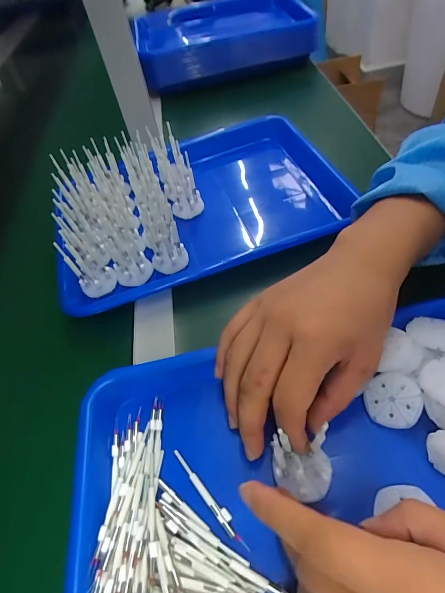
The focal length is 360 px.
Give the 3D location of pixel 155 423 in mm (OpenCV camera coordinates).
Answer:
(-52, 99, 279)

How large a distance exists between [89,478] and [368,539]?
0.615ft

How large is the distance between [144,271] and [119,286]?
3.2 cm

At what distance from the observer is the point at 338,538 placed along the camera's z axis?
165 millimetres

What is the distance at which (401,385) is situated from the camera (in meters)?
0.260

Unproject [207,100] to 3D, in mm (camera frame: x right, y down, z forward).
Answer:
(-29, -366, 670)

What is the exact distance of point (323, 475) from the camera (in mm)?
241

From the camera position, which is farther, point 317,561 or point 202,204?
point 202,204

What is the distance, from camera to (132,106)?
0.502 metres

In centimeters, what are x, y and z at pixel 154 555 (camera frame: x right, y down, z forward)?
(-4.1, 15.8, 21.8)

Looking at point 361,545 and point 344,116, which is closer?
point 361,545

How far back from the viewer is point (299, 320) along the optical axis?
0.232 metres

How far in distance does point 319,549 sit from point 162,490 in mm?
124

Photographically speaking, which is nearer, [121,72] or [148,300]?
[148,300]

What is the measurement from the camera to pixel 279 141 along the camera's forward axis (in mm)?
506

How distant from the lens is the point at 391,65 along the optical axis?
1.885 meters

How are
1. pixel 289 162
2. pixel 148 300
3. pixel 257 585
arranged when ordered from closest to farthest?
pixel 257 585, pixel 148 300, pixel 289 162

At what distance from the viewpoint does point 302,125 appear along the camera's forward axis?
69.0 cm

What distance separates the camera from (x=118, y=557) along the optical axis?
21.9cm

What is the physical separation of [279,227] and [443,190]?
0.554 feet

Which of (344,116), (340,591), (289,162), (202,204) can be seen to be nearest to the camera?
(340,591)

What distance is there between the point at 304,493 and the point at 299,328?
110 mm

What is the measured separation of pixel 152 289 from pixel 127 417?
0.404 ft
